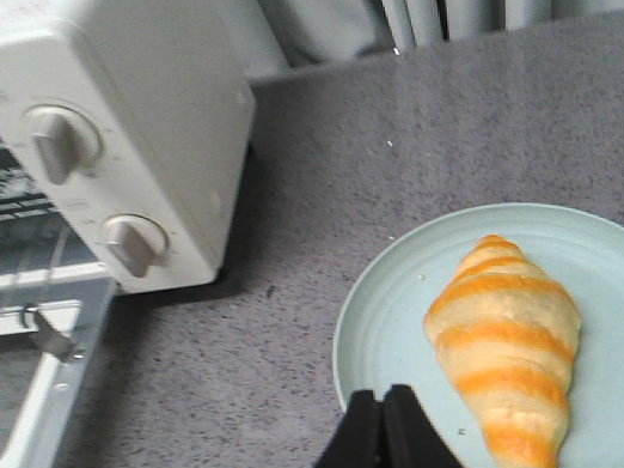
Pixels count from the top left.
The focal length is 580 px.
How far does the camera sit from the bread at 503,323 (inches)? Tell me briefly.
From the lens, the bread at 503,323 is about 12 inches away.
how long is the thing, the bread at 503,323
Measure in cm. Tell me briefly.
Measured along its longest side, the bread at 503,323 is about 12 centimetres.
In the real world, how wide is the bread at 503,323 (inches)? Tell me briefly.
From the image, the width of the bread at 503,323 is estimated at 3 inches.
